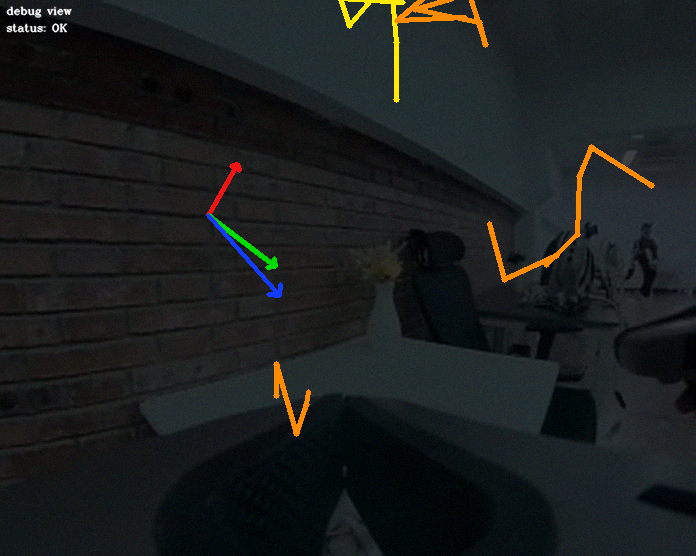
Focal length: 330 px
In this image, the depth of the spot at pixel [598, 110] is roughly 2.4 meters.
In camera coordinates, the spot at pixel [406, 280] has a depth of 1.4 meters.
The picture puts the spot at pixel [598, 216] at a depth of 5.6 meters.
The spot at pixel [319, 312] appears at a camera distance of 1.0 meters.
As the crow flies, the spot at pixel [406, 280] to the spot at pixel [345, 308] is 0.4 meters.
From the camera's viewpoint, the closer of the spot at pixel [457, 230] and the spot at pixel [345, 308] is the spot at pixel [345, 308].
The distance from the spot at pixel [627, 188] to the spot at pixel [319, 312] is 7.3 meters.
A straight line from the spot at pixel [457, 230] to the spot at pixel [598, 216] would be 5.9 meters long.
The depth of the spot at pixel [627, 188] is 5.3 meters.
